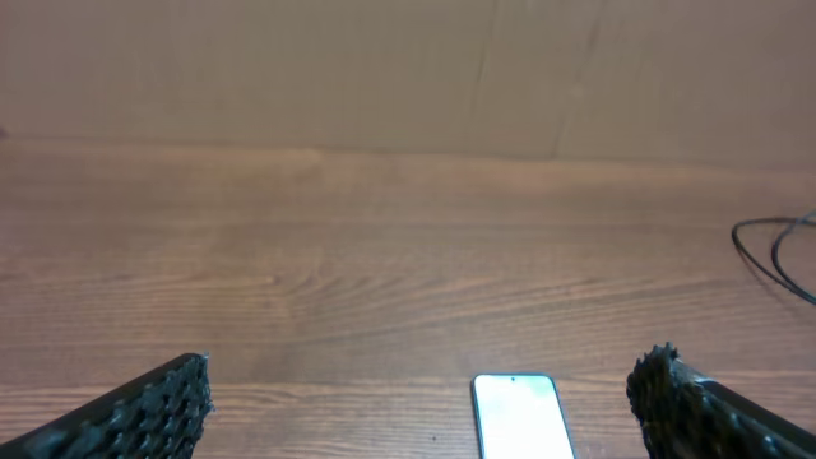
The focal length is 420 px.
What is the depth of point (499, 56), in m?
0.56
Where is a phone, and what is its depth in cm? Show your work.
Pixel: (517, 407)
Opposite edges: (475, 418), (562, 415)
Size in the image = sqrt((562 - 475)^2 + (418 - 415)^2) = 87 px
Real size: about 7.6 cm
Distance from the camera = focal length * real size / size in the image = 420 * 7.6 / 87 = 36.7 cm
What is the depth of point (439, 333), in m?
0.41
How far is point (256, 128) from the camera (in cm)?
60.3
